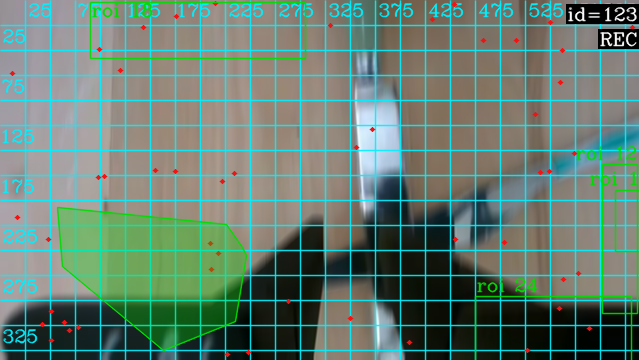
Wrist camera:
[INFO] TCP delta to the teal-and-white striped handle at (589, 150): right: 4 inches; up: 1 inch; forward: 1 inch
